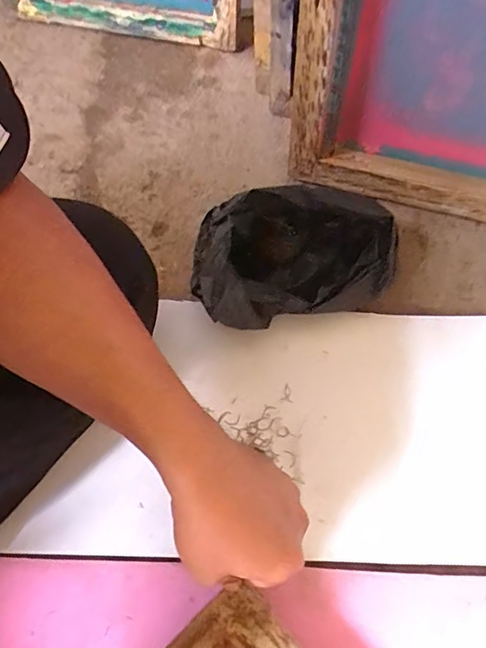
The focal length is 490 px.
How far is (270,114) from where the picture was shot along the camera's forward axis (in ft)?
2.105

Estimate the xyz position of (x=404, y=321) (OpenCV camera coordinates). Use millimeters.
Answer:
(166, -3, 501)

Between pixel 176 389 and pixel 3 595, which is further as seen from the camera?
pixel 3 595

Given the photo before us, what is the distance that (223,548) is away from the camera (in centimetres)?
32.0

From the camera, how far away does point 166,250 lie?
0.571 metres

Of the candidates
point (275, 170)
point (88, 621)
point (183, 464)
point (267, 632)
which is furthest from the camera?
point (275, 170)

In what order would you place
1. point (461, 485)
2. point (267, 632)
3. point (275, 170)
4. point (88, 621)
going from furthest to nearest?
point (275, 170)
point (461, 485)
point (88, 621)
point (267, 632)

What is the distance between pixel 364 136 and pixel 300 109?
0.340ft

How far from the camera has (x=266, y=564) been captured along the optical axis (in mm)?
324

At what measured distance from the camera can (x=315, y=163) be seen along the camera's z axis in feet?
1.845

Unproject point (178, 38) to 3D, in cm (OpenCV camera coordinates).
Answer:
(-8.8, -39.4, 66.6)

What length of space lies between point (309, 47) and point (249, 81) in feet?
0.730

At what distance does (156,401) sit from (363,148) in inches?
15.55

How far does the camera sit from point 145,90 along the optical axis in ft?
2.151

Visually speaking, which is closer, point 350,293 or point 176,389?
point 176,389

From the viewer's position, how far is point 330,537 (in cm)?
42.9

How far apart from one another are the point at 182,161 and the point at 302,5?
0.791 ft

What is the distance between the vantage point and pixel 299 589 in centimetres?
42.0

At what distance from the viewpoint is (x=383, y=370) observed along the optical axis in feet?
1.605

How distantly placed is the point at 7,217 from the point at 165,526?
28.8 centimetres

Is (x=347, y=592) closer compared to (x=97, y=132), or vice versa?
(x=347, y=592)

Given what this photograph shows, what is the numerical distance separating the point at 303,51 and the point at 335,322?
0.870ft

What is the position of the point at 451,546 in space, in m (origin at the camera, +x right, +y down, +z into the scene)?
(0.190, 0.202, 0.453)
